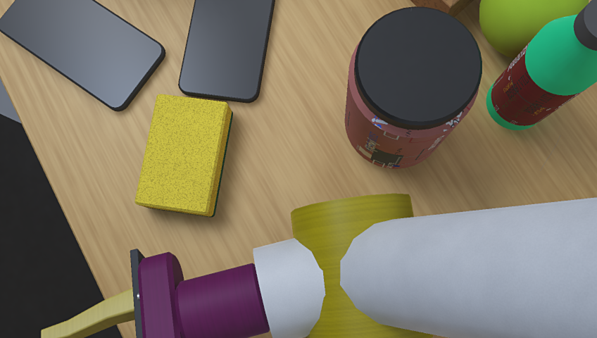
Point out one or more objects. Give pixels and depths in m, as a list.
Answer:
- sponge [184, 155]: 0.432 m
- jar [410, 85]: 0.320 m

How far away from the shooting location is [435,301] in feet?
0.808

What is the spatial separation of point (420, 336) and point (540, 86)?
191 mm

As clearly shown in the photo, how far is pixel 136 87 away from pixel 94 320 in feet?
0.708

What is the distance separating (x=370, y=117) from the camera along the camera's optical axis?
1.105 ft

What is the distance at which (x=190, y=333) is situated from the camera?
33.0cm

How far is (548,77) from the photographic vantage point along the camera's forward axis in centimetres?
34.1

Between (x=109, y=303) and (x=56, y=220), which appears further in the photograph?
(x=56, y=220)

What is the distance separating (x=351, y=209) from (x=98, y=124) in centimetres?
27.2

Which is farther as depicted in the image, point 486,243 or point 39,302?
point 39,302

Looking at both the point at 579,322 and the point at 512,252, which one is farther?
the point at 512,252

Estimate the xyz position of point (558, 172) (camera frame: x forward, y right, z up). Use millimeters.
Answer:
(437, 224, -3)

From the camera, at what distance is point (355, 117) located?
0.366 meters

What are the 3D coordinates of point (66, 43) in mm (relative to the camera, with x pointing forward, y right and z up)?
(481, -220, 119)

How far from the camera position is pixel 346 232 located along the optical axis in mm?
325

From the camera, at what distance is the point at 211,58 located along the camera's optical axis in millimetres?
468

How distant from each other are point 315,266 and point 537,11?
0.259 m

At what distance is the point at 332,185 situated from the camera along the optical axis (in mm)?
447
